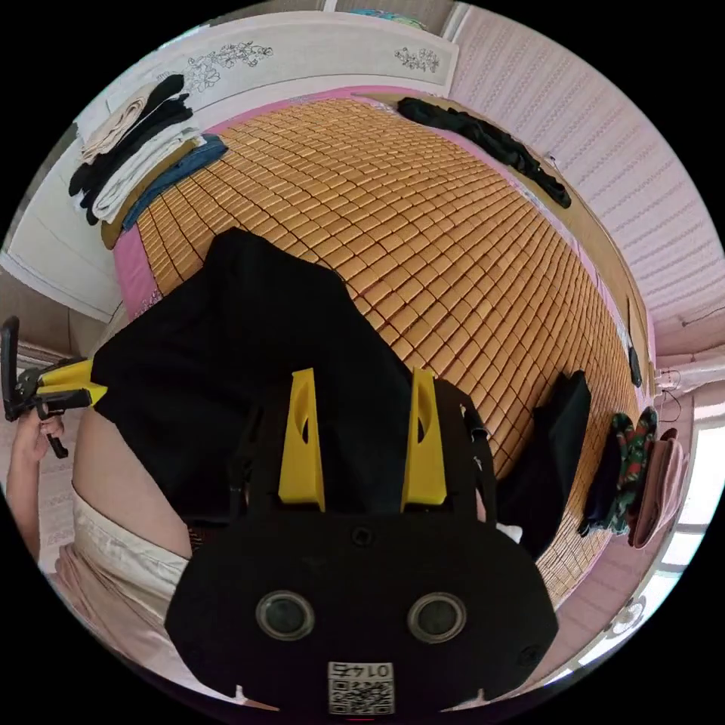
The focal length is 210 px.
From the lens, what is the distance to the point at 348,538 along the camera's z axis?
0.143ft

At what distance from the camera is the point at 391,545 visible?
4.2cm

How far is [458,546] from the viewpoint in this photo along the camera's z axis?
0.040m

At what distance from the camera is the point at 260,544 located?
40 mm

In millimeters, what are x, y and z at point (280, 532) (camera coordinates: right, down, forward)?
(-21, 42, 44)

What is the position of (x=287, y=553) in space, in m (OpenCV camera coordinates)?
(-0.019, 0.046, 0.039)

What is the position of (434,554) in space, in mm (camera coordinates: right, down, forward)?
(18, 46, 39)

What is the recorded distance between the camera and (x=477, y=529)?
0.142ft

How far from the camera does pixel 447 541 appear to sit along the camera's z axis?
41 mm

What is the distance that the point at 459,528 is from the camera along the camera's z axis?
0.044 meters

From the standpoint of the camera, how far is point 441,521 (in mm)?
46

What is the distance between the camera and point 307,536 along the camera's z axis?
0.043 m
